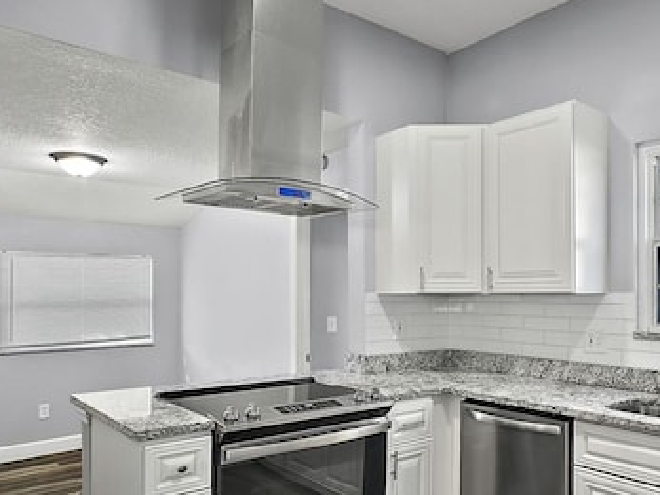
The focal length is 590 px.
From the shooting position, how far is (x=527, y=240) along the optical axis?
9.33 ft

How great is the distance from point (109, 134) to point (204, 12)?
1.22 meters

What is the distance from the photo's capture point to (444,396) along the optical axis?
2.82m

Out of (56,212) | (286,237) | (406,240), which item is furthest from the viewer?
(56,212)

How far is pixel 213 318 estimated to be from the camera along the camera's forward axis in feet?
18.9

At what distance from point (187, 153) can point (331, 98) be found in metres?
1.37

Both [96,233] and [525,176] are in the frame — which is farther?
[96,233]

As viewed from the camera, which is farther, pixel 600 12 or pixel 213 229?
pixel 213 229

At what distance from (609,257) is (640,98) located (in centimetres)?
79

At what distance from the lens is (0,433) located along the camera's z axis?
5214mm

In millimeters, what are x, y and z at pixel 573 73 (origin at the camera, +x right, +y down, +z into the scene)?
(1301, -927, 3085)

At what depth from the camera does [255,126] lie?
8.68 ft

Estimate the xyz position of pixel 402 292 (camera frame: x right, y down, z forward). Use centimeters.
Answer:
(40, 25, 321)

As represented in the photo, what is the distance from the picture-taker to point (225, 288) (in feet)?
18.3

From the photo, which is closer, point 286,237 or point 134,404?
point 134,404

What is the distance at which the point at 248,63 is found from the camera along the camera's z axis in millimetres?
2684

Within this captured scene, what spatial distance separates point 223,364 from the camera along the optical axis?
18.5ft

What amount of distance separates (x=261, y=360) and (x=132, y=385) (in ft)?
5.29

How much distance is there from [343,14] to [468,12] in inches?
27.2

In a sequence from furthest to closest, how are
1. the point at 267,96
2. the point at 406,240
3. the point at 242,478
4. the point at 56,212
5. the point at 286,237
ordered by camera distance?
1. the point at 56,212
2. the point at 286,237
3. the point at 406,240
4. the point at 267,96
5. the point at 242,478

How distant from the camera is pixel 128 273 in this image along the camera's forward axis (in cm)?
611

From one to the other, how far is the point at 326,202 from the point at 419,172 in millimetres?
694

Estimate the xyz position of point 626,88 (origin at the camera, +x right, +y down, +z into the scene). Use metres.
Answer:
(1.47, -0.79, 2.81)
